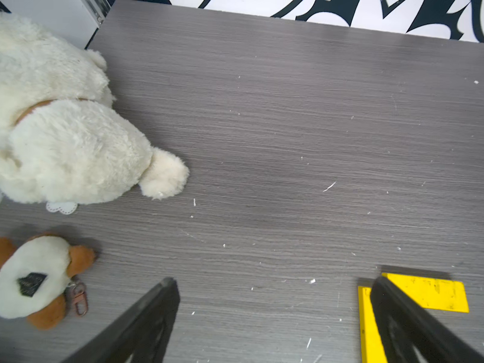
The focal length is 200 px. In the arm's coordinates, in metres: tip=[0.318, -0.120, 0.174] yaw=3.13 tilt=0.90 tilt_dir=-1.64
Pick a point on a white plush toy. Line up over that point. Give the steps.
White plush toy: at (58, 149)
Spot straight below the gripper: (260, 281)
Gap right in the picture ≈ -0.192 m
Gap up in the picture ≈ 0.108 m
Picture right, in the arm's axes = (cos(yaw), sin(yaw)) = (cos(3.13), sin(3.13)) = (-1.000, 0.012)
Picture up, in the arm's axes = (-sin(yaw), cos(yaw)) = (-0.012, -1.000)
Move = gap right * picture right + gap up * picture up = -0.192 * (-1.000, 0.012) + 0.108 * (-0.012, -1.000) = (0.191, -0.110) m
Goal = tip + move = (0.318, -0.120) + (0.191, -0.110) = (0.509, -0.230) m
Distance to move = sqrt(0.191^2 + (-0.110)^2) = 0.220 m
Lined up already (within 0.02 m)? 0.220 >= 0.02, so no
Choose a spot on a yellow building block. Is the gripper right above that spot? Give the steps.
Yellow building block: at (438, 294)
Spot straight below the gripper: (260, 281)
Gap right in the picture ≈ 0.203 m
Gap up in the picture ≈ -0.015 m
Picture right, in the arm's axes = (cos(yaw), sin(yaw)) = (cos(3.13), sin(3.13)) = (-1.000, 0.012)
Picture up, in the arm's axes = (-sin(yaw), cos(yaw)) = (-0.012, -1.000)
Move = gap right * picture right + gap up * picture up = 0.203 * (-1.000, 0.012) + (-0.015) * (-0.012, -1.000) = (-0.203, 0.017) m
Goal = tip + move = (0.318, -0.120) + (-0.203, 0.017) = (0.115, -0.103) m
Distance to move = sqrt((-0.203)^2 + 0.017^2) = 0.204 m
Lined up (within 0.02 m)? 0.204 >= 0.02, so no
